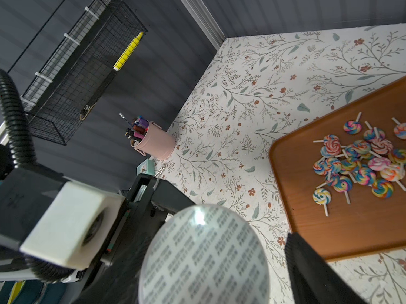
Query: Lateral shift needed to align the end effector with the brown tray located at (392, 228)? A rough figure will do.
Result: For the brown tray located at (392, 228): 23 centimeters to the right.
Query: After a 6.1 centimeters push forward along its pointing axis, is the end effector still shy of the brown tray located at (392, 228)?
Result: yes
